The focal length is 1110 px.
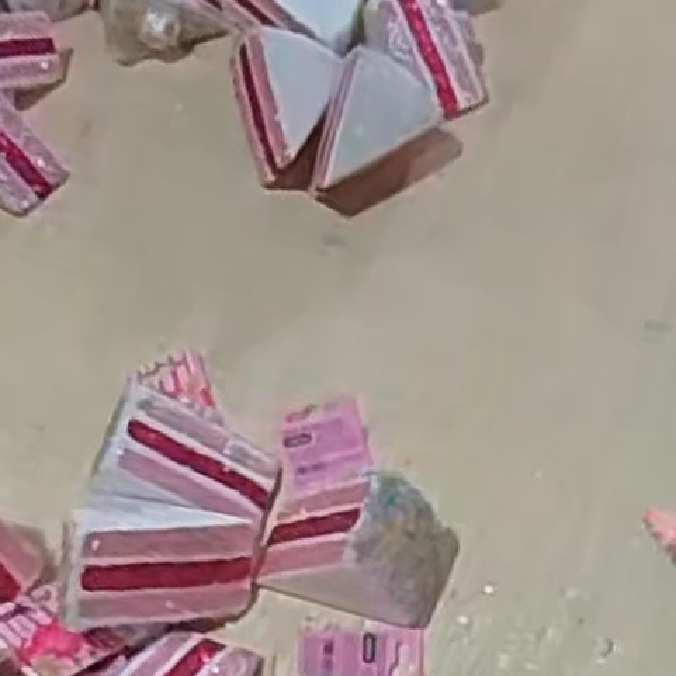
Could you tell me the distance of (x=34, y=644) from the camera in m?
0.536

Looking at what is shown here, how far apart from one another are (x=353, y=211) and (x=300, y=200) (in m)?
0.038

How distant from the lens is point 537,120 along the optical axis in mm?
743

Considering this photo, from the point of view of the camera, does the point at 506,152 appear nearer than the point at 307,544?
No

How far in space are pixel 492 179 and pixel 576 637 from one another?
315 mm

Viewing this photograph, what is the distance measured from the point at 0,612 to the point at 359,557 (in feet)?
0.626

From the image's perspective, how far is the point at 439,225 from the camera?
71.9 centimetres

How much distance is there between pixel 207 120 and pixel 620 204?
29.8 cm

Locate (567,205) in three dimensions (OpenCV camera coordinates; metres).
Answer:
(0.145, -0.083, 0.707)

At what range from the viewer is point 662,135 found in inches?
28.51

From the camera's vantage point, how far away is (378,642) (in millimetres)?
530

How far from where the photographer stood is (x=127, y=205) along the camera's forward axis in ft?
2.532

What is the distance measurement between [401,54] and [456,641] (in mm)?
386

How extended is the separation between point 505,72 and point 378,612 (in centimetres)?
40.8

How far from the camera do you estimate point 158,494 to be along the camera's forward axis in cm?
55.5

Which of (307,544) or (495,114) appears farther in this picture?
(495,114)

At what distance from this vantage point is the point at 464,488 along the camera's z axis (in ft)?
1.898

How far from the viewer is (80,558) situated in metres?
0.511

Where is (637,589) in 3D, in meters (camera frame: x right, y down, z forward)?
(0.145, 0.122, 0.529)

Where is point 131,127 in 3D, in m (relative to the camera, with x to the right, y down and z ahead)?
(-0.145, -0.147, 0.798)

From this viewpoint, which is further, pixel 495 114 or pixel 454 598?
pixel 495 114
